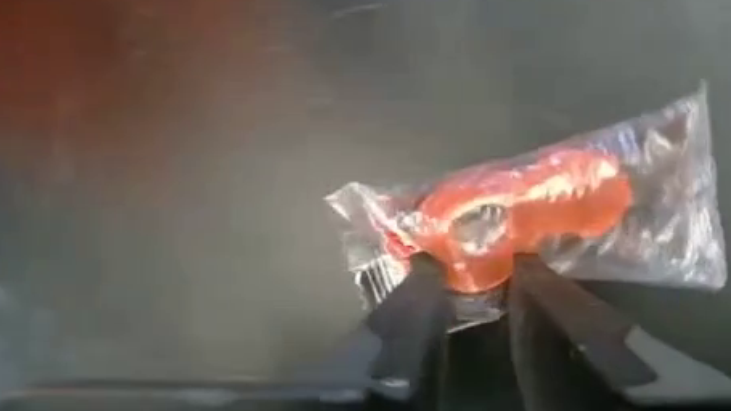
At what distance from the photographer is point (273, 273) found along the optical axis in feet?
0.395

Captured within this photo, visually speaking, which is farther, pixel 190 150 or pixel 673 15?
pixel 190 150

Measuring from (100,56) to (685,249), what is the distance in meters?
0.143

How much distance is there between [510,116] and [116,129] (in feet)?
0.314

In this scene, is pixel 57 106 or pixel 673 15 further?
pixel 57 106

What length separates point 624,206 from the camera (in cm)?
9.8

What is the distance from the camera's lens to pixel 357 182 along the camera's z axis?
0.118m

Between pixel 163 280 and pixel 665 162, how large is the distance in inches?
4.48

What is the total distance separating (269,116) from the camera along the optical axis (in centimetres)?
12.5

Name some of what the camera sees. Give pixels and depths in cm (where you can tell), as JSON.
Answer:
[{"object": "red candy", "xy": [469, 240], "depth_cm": 10.1}, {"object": "clear wrapper", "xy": [540, 204]}]

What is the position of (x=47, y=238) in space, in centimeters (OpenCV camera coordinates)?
(-7.8, 0.8, 13.5)

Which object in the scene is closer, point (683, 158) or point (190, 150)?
point (683, 158)

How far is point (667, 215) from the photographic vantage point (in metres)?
0.097

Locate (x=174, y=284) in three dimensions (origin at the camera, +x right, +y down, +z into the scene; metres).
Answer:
(-0.044, 0.018, 0.126)

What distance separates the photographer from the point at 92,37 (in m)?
0.138

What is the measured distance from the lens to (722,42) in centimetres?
10.3

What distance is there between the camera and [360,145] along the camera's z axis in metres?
0.119

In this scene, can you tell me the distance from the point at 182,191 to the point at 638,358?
0.104 meters
